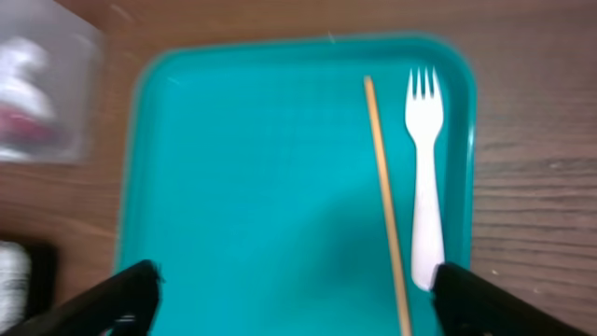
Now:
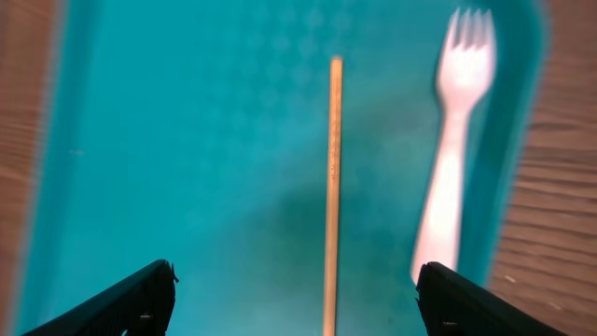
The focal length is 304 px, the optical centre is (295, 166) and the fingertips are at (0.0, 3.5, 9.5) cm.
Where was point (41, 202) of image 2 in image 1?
[125, 250]
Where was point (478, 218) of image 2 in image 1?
[455, 224]
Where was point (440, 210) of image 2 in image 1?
[424, 220]
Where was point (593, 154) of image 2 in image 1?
[537, 162]
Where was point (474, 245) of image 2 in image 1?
[455, 247]
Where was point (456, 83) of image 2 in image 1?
[420, 123]
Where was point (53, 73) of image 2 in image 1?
[130, 154]
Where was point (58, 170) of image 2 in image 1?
[135, 225]
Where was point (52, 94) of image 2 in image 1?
[130, 170]
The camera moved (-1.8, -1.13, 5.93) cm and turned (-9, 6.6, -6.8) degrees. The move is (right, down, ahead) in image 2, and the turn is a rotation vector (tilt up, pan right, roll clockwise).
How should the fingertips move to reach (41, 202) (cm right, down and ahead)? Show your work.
In image 1: (125, 250)
Lens distortion: small
Without the rotation = (125, 250) rotated by (9, -6.6, 6.8) degrees = (74, 181)
Shift in x = 74 - 41 = 33 px
Pixels from centre = 74 - 295 = -221 px
Depth = (focal length * move right - pixels from centre * move ahead) / shift = (304 * (-1.8) - (-221) * 5.93) / 33 = (-547.2 - (-1310.53)) / 33 = 763.33 / 33 = 23.1 cm
Right of the camera: about -19.6 cm
Down from the camera: about 2.7 cm
From the fingertips = (right, down, depth) - fingertips = (-19.6, 2.7, 23.1) - (0.0, 3.5, 9.5) = (-19.6, -0.8, 13.6) cm
Between the fingers? no
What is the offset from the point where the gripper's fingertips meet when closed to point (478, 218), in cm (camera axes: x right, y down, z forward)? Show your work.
In image 1: (455, 224)
Lens distortion: small
Without the rotation = (455, 224) rotated by (9, -6.6, 6.8) degrees = (405, 189)
Shift in x = 405 - 478 = -73 px
Pixels from centre = 405 - 295 = 110 px
Depth = (focal length * move right - pixels from centre * move ahead) / shift = (304 * (-1.8) - 110 * 5.93) / (-73) = (-547.2 - 652.3) / (-73) = -1199.5 / (-73) = 16.4 cm
Right of the camera = (x - centre x) * depth / focal length = (478 - 295) * 16.4 / 304 = 9.9 cm
Down from the camera = (y - centre y) * depth / focal length = (218 - 166) * 16.4 / 304 = 2.8 cm
From the fingertips = (right, down, depth) - fingertips = (9.9, 2.8, 16.4) - (0.0, 3.5, 9.5) = (9.9, -0.7, 6.9) cm
Between the fingers? no
